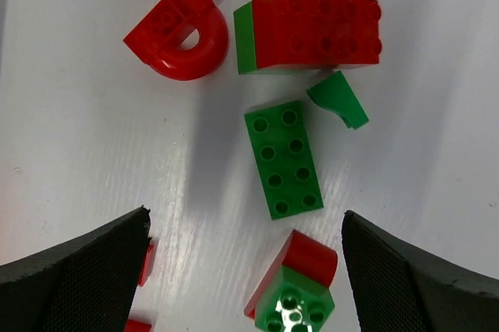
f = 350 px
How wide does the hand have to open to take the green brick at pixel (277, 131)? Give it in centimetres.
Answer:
About 3.1 centimetres.
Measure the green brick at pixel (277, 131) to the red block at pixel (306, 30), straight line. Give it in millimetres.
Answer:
About 57 millimetres.
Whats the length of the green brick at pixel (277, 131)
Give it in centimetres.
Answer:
About 6.2 centimetres.
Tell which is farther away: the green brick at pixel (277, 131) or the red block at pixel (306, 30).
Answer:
The green brick.
